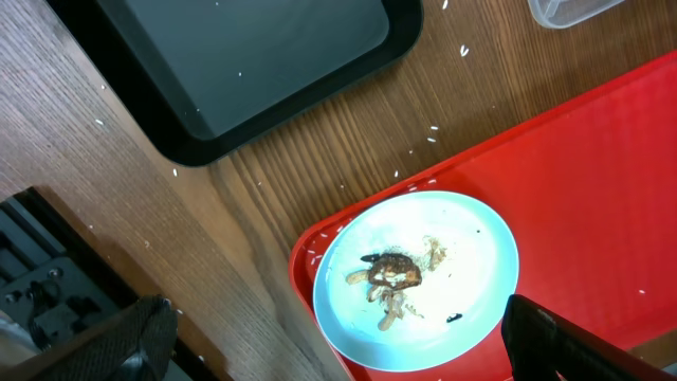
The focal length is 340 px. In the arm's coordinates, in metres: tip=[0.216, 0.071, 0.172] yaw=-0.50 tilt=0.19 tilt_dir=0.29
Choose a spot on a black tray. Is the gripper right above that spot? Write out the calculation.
Black tray: at (194, 149)
Where the gripper would land: (306, 158)
Error right in the image ≈ -0.080 m
Error up in the image ≈ 0.012 m
Image right, in the arm's axes = (cos(yaw), sin(yaw)) = (cos(-0.50), sin(-0.50)) = (0.878, -0.479)
Image up, in the arm's axes = (-sin(yaw), cos(yaw)) = (0.479, 0.878)
Move = error right × image right + error up × image up = -0.080 × (0.878, -0.479) + 0.012 × (0.479, 0.878) = (-0.064, 0.049) m
Target = tip + move = (0.216, 0.071) + (-0.064, 0.049) = (0.152, 0.120) m
Distance to move = √((-0.064)² + 0.049²) = 0.081 m
Lined up (within 0.02 m)? 0.081 ≥ 0.02, so no
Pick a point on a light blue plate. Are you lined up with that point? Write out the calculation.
Light blue plate: at (447, 216)
Where the gripper would land: (306, 158)
Error right in the image ≈ 0.119 m
Error up in the image ≈ -0.050 m
Image right, in the arm's axes = (cos(yaw), sin(yaw)) = (cos(-0.50), sin(-0.50)) = (0.878, -0.479)
Image up, in the arm's axes = (-sin(yaw), cos(yaw)) = (0.479, 0.878)
Move = error right × image right + error up × image up = 0.119 × (0.878, -0.479) + (-0.050) × (0.479, 0.878) = (0.081, -0.101) m
Target = tip + move = (0.216, 0.071) + (0.081, -0.101) = (0.297, -0.030) m
Distance to move = √(0.081² + (-0.101)²) = 0.129 m
Lined up (within 0.02 m)? 0.129 ≥ 0.02, so no
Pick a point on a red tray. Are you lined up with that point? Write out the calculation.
Red tray: at (572, 174)
Where the gripper would land: (306, 158)
Error right in the image ≈ 0.236 m
Error up in the image ≈ -0.018 m
Image right, in the arm's axes = (cos(yaw), sin(yaw)) = (cos(-0.50), sin(-0.50)) = (0.878, -0.479)
Image up, in the arm's axes = (-sin(yaw), cos(yaw)) = (0.479, 0.878)
Move = error right × image right + error up × image up = 0.236 × (0.878, -0.479) + (-0.018) × (0.479, 0.878) = (0.199, -0.129) m
Target = tip + move = (0.216, 0.071) + (0.199, -0.129) = (0.415, -0.058) m
Distance to move = √(0.199² + (-0.129)²) = 0.237 m
Lined up (within 0.02 m)? 0.237 ≥ 0.02, so no
